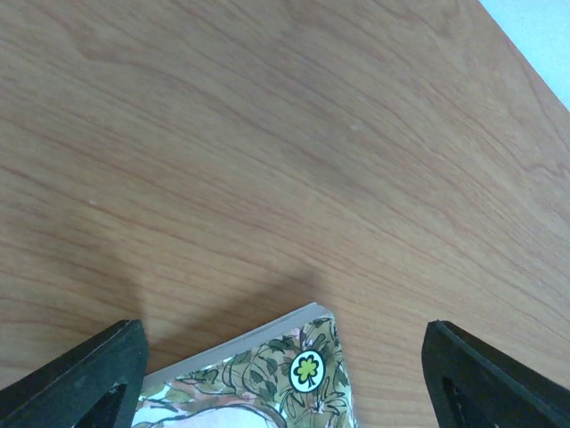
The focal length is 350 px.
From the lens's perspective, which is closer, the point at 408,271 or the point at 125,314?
the point at 125,314

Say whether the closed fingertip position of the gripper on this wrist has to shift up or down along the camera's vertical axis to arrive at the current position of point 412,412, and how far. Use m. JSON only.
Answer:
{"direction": "down", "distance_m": 0.049}

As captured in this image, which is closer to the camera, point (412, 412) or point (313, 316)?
point (313, 316)

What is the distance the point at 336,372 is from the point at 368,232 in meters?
0.05

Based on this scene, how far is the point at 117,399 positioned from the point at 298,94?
9.8 centimetres

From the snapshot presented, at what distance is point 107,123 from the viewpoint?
89 mm

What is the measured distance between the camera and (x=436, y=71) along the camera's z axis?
13.5 centimetres

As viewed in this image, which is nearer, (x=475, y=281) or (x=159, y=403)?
(x=159, y=403)

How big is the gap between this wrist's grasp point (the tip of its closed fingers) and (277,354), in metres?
0.01

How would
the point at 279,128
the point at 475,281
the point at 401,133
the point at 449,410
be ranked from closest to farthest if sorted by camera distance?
the point at 449,410 < the point at 279,128 < the point at 401,133 < the point at 475,281

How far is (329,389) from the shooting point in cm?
11.5

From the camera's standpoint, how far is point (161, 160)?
0.10 m

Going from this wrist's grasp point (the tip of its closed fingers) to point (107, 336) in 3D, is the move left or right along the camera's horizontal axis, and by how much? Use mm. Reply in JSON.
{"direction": "left", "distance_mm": 41}

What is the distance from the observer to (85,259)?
8.9 cm

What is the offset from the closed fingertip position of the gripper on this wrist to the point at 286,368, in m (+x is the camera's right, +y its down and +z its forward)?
(0.001, 0.013, 0.013)

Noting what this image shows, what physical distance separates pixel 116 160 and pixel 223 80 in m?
0.04

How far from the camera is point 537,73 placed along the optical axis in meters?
0.16

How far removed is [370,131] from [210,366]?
0.306ft

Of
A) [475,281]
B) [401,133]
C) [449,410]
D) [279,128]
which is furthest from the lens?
[475,281]

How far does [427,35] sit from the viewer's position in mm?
132

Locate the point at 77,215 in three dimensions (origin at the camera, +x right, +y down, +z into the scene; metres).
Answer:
(-0.052, 0.000, 0.088)

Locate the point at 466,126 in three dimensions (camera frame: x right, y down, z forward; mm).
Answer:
(77, -38, 145)

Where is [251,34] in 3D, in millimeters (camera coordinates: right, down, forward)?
(-9, -54, 103)

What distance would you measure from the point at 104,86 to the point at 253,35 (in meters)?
0.04

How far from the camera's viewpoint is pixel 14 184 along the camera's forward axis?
0.08 m

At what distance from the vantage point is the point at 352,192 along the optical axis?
123 millimetres

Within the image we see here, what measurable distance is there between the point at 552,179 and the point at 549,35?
0.07 meters
